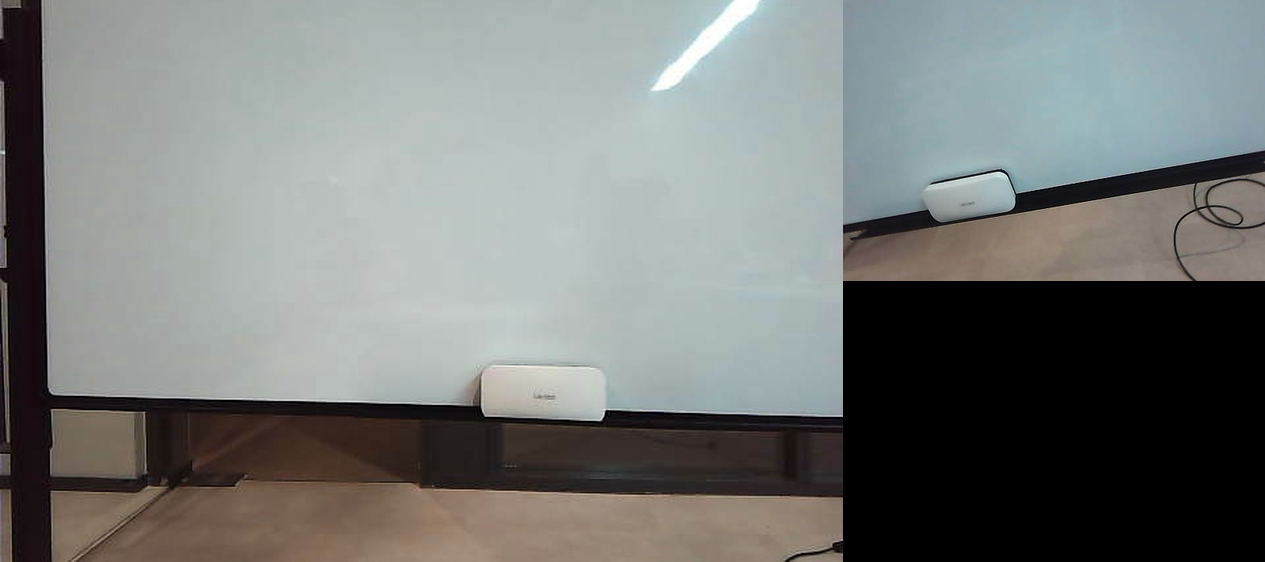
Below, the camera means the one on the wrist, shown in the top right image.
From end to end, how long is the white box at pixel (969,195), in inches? 5.3 inches
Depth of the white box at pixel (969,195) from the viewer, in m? 0.503 metres
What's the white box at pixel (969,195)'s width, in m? 0.062 metres
